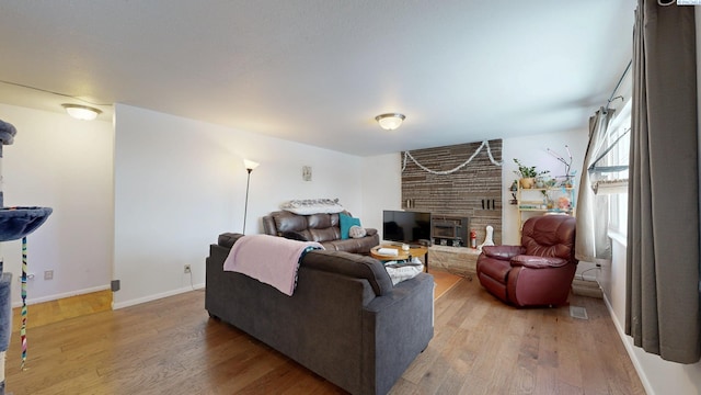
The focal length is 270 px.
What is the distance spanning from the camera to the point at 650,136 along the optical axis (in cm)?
114

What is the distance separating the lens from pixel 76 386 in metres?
1.76

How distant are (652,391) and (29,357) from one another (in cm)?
430

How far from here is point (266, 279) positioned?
2.04 meters

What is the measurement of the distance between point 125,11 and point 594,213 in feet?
13.8

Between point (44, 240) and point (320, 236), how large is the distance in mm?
3464

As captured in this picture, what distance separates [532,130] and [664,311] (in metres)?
3.65

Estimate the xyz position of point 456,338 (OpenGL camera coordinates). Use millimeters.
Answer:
(926, -1233, -2385)

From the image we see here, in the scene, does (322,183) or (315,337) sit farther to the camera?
(322,183)

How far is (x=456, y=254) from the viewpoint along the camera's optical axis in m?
4.52

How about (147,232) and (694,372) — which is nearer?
(694,372)

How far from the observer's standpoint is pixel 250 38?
5.84 ft

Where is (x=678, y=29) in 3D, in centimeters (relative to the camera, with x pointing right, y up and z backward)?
(132, 68, -110)

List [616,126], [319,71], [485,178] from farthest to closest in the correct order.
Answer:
[485,178], [616,126], [319,71]

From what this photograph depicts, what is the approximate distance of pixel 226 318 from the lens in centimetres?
252

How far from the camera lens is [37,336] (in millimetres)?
2363

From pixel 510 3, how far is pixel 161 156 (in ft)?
12.2

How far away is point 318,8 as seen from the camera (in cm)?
149

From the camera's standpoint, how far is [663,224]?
1.09 meters

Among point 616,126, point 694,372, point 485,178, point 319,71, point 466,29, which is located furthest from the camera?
point 485,178

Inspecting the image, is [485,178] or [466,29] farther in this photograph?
[485,178]

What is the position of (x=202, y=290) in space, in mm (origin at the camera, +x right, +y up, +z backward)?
(-1966, -1226, -3605)

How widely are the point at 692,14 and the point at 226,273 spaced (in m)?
3.20
